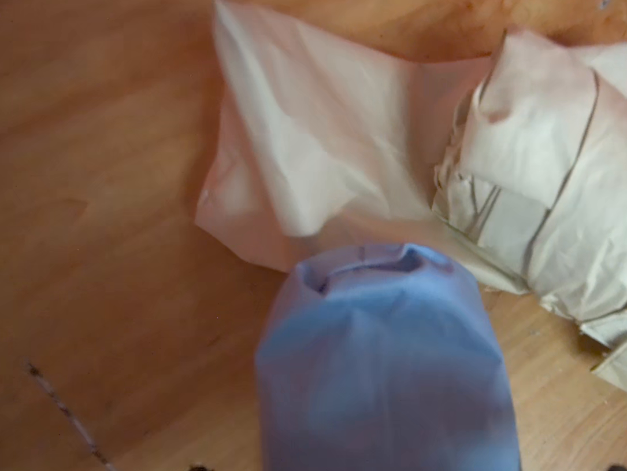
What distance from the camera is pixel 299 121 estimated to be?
0.312 feet

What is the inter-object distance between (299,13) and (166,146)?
70 mm

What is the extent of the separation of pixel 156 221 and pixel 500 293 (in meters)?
0.127

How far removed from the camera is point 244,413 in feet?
0.454

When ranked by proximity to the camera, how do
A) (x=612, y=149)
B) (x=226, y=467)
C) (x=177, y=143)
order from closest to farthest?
(x=612, y=149)
(x=226, y=467)
(x=177, y=143)

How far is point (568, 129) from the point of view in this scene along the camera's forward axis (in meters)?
0.091

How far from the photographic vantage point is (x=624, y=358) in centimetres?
10.7

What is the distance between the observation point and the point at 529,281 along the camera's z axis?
0.115 meters

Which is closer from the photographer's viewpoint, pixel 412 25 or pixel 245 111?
pixel 245 111

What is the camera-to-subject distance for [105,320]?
0.489 feet

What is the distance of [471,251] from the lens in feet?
0.431

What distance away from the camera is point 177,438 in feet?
0.457

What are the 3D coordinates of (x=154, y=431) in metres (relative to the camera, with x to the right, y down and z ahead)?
(-0.050, 0.061, 0.141)

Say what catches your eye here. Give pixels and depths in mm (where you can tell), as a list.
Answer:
- blue sleeve (386, 411)
- flat cream sleeve (303, 128): 96 mm

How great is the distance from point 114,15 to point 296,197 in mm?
116

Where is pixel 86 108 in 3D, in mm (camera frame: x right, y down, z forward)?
(-75, -41, 163)

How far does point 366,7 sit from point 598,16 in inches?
4.03

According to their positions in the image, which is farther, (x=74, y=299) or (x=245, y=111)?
(x=74, y=299)
